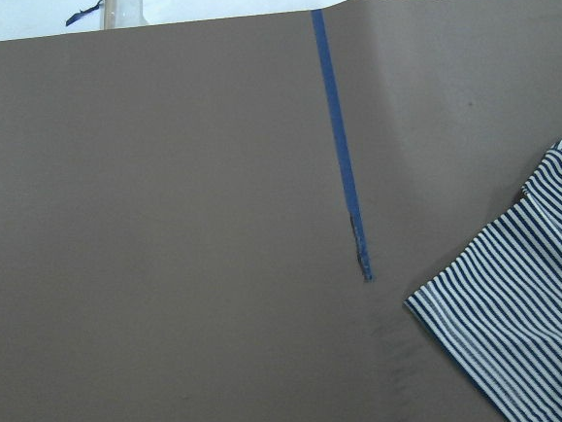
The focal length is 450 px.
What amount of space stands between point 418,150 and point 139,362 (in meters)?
0.28

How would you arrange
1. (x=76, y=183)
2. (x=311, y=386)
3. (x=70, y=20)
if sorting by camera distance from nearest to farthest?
1. (x=311, y=386)
2. (x=76, y=183)
3. (x=70, y=20)

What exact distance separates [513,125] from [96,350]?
392 mm

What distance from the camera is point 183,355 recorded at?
1.099ft

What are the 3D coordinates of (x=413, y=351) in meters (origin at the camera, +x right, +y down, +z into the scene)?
(0.099, 0.105, 0.342)

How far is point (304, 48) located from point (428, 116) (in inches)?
5.05

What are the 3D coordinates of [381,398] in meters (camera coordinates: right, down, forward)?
(0.074, 0.136, 0.332)

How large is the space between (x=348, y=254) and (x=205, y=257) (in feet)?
0.38

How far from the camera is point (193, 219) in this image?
0.36 meters

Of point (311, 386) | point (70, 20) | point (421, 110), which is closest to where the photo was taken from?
point (311, 386)

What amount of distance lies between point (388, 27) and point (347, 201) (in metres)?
0.18

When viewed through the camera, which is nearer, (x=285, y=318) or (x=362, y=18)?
(x=285, y=318)

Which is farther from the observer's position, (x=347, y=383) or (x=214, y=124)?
(x=214, y=124)

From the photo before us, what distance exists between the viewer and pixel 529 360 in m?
0.34

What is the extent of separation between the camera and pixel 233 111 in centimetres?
39.5

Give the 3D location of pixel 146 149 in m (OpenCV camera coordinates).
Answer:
(-0.115, -0.053, 0.382)

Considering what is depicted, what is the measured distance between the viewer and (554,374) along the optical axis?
0.34m

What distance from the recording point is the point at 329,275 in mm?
356

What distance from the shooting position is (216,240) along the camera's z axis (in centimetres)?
36.1

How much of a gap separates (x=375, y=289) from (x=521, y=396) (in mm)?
129

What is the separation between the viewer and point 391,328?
347mm

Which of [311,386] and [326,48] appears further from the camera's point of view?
[326,48]

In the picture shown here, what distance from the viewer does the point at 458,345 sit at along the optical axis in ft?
1.13
